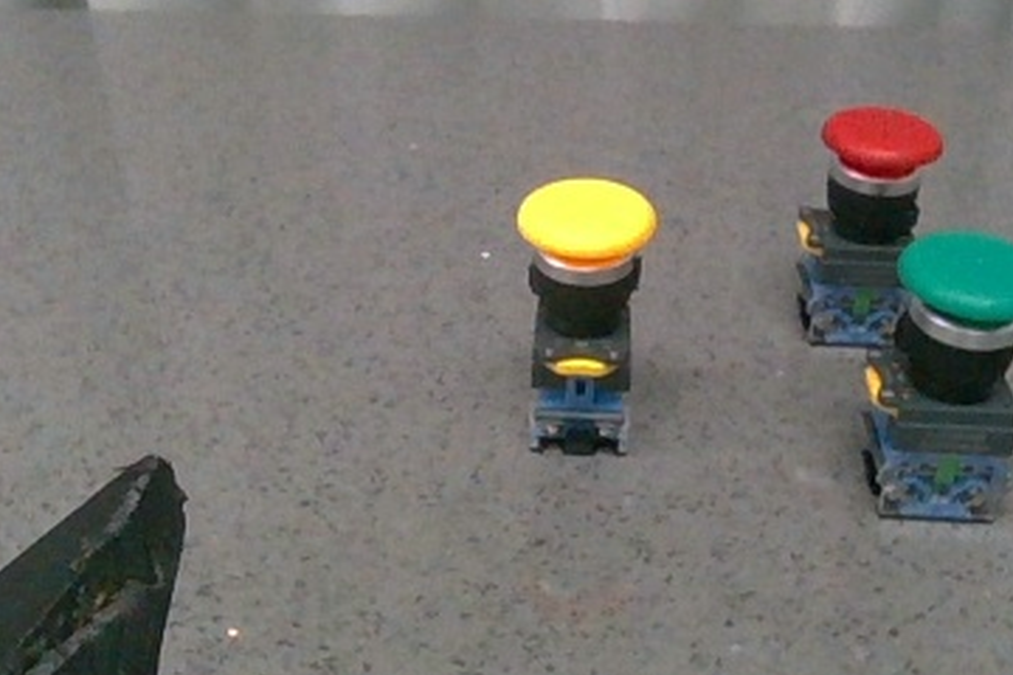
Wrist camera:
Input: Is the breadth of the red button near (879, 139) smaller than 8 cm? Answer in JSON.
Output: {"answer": true}
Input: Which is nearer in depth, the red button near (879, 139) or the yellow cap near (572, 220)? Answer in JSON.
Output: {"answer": "yellow cap"}
